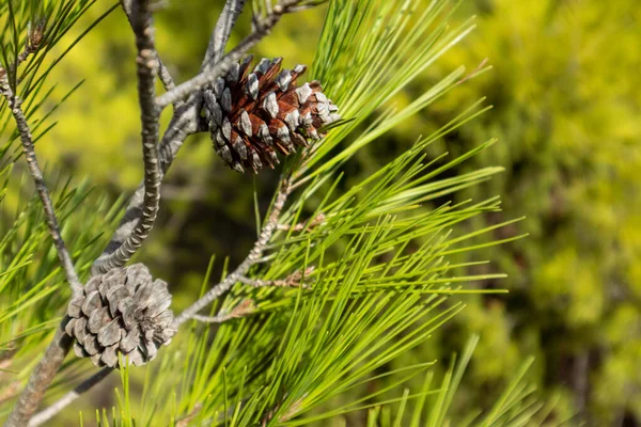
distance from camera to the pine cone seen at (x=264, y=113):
0.527 metres
